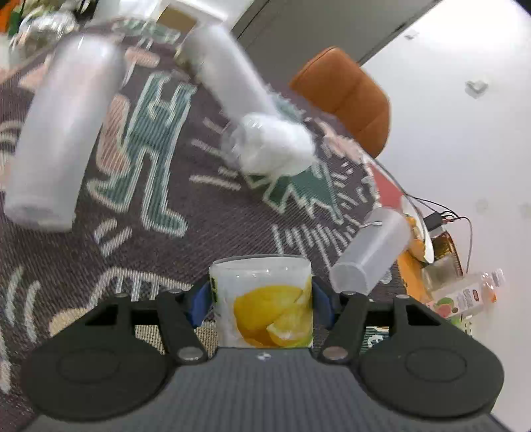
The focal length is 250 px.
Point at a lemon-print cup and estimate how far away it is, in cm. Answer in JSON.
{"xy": [261, 294], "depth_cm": 11.1}
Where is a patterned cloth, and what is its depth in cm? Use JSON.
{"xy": [161, 209], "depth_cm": 20.4}
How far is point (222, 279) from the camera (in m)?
0.117
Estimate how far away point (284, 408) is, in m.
0.040
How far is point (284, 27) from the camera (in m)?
1.238
